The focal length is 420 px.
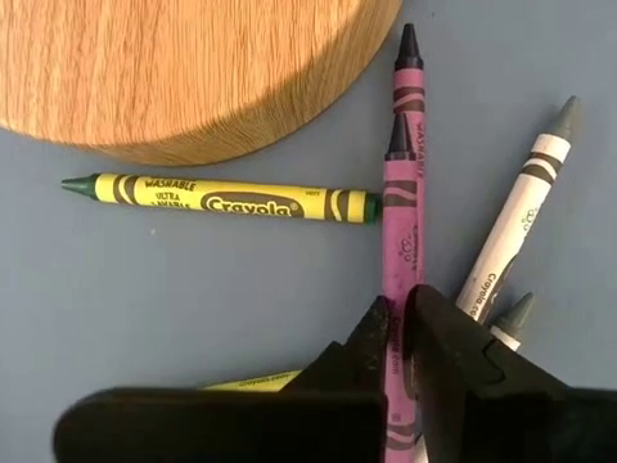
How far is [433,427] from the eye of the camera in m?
0.070

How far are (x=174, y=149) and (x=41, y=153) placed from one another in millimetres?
58

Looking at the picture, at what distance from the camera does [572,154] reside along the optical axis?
4.15 inches

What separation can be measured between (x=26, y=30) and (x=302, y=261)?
84 millimetres

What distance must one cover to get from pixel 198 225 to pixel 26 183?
5.7cm

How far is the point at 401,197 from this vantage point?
3.92 inches

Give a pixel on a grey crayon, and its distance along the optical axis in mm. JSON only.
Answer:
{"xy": [519, 211], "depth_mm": 102}

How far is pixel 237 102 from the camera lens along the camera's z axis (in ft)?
0.294

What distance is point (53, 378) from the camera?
13.4cm

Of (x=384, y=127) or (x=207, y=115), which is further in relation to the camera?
(x=384, y=127)

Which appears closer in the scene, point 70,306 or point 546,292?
point 546,292

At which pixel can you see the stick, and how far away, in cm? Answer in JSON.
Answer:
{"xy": [397, 302], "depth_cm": 9.6}

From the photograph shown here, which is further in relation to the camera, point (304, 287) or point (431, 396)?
point (304, 287)

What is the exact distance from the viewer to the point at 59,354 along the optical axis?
0.134 m

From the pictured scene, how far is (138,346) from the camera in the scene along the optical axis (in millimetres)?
129

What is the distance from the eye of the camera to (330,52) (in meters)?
0.089

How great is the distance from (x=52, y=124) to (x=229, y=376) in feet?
0.260

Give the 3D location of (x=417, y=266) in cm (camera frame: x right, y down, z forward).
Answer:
(2.7, 0.9, 10.0)

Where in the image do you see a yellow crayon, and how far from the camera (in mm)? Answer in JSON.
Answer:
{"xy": [230, 199], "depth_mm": 117}

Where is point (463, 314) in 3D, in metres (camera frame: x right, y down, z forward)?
(0.032, 0.017, 0.083)

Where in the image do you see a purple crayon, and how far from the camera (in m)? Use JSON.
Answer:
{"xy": [406, 220], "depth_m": 0.099}
